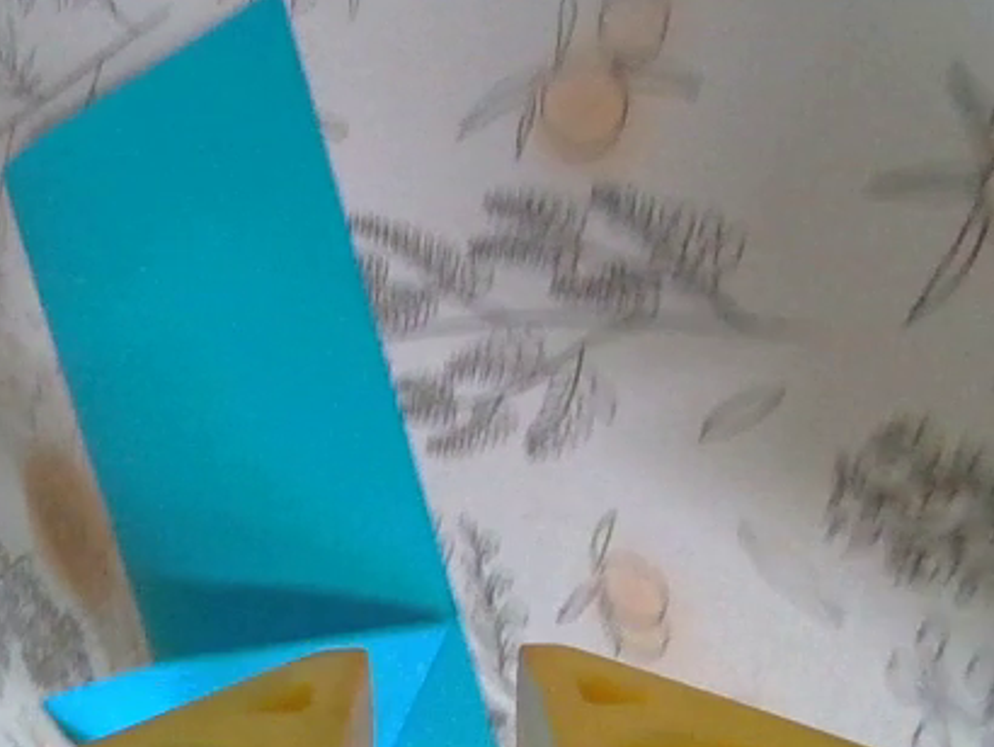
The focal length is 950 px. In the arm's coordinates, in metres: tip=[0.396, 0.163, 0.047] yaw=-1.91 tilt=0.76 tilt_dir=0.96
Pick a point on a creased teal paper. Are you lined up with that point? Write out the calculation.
Creased teal paper: at (180, 221)
Going straight down, the gripper lands at: (634, 561)
Gap right in the image ≈ -0.092 m
Gap up in the image ≈ 0.034 m
Image right, in the arm's axes = (cos(yaw), sin(yaw)) = (cos(-1.91), sin(-1.91)) = (-0.333, -0.943)
Image up, in the arm's axes = (-sin(yaw), cos(yaw)) = (0.943, -0.333)
Move = gap right * image right + gap up * image up = -0.092 * (-0.333, -0.943) + 0.034 * (0.943, -0.333) = (0.063, 0.075) m
Goal = tip + move = (0.396, 0.163) + (0.063, 0.075) = (0.459, 0.238) m
Length of the move = sqrt(0.063^2 + 0.075^2) = 0.098 m
Lined up (within 0.02 m)? 0.098 >= 0.02, so no
